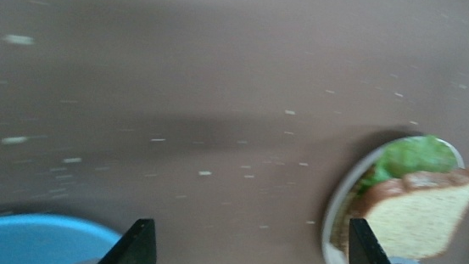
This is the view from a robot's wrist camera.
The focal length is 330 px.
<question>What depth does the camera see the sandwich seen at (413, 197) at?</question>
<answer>300 mm.</answer>
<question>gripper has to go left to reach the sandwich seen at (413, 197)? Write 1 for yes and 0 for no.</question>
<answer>0</answer>
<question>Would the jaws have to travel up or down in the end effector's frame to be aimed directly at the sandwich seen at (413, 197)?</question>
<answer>Down.</answer>
